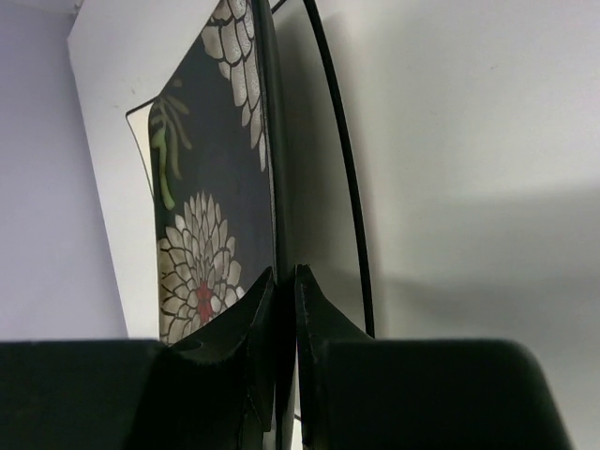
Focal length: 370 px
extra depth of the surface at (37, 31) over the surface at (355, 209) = 11.9 inches
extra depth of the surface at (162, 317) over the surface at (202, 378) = 9.3 inches
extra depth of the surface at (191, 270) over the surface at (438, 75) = 4.6 inches
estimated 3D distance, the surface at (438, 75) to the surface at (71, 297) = 20.0 inches
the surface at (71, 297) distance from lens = 18.7 inches
